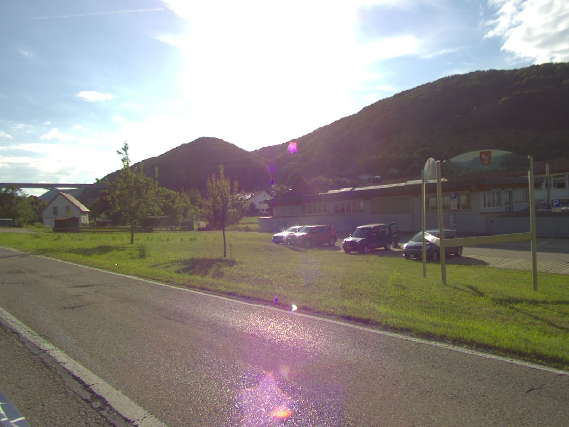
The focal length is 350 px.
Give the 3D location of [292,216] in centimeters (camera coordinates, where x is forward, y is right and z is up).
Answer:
(5078, 112, -41)

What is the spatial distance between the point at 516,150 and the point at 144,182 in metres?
23.0

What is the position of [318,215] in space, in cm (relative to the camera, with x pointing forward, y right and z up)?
(4702, 450, -21)

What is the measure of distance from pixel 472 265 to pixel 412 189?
65.0 ft

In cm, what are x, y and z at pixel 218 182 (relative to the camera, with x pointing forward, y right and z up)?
(1865, -352, 159)

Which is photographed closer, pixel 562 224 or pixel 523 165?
pixel 523 165

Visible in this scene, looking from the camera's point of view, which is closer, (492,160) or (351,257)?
(492,160)

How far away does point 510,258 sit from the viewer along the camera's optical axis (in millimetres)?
19953

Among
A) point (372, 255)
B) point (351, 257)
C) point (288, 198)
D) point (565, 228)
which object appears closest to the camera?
point (351, 257)

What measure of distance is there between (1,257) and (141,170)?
1185cm

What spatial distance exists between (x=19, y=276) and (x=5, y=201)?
7626cm

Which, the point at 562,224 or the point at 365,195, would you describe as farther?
the point at 365,195

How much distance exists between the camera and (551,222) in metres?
28.9

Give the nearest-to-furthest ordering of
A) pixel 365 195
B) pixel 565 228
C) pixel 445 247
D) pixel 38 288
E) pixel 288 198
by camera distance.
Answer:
pixel 38 288, pixel 445 247, pixel 565 228, pixel 365 195, pixel 288 198

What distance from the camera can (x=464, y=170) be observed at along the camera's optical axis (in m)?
9.26

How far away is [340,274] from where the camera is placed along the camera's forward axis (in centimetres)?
1089

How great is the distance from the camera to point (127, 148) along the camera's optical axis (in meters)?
25.4

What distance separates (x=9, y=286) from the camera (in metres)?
7.54

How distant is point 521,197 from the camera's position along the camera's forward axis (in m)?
45.3

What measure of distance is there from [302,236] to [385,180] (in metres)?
47.1

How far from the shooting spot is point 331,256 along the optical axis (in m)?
22.5

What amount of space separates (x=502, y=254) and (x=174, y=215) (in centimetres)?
6543

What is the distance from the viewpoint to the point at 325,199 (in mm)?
46998
